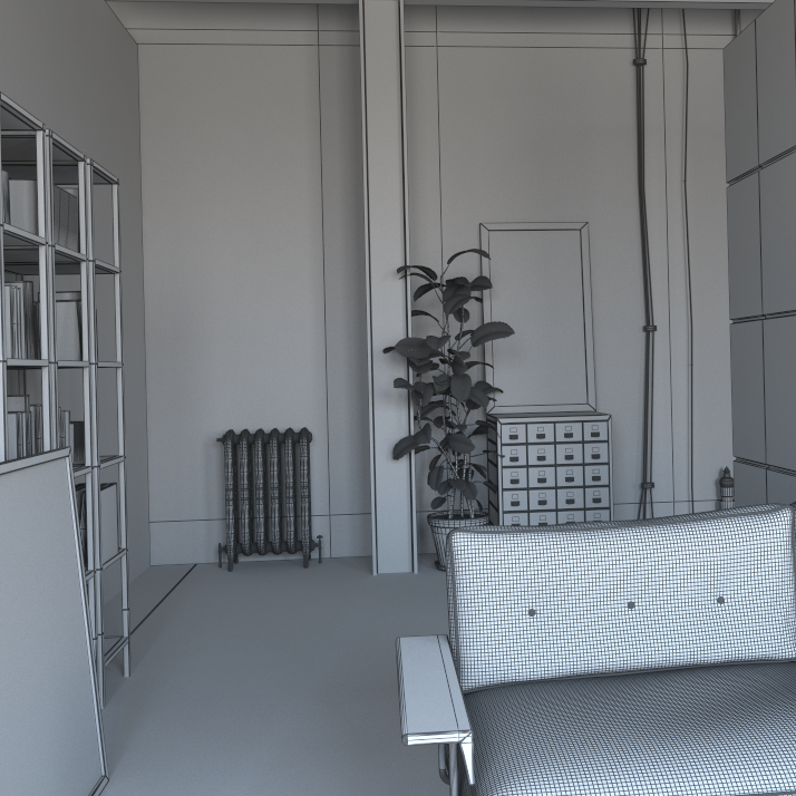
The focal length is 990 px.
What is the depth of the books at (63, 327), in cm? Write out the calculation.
Opposite edges: (60, 299), (60, 360)
Real size: about 25.2 cm
Apparent size = 360 - 299 = 61 px
Depth = focal length * real size / apparent size = 990 * 25.2 / 61 = 409.0 cm
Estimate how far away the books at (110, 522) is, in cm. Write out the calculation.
Opposite edges: (108, 482), (110, 558)
Real size: about 32.6 cm
Apparent size = sqrt((110 - 108)^2 + (558 - 482)^2) = 76 px
Depth = focal length * real size / apparent size = 990 * 32.6 / 76 = 424.7 cm
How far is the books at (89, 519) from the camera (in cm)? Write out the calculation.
Opposite edges: (88, 473), (95, 567)
Real size: about 40.7 cm
Apparent size = sqrt((95 - 88)^2 + (567 - 473)^2) = 94 px
Depth = focal length * real size / apparent size = 990 * 40.7 / 94 = 428.6 cm
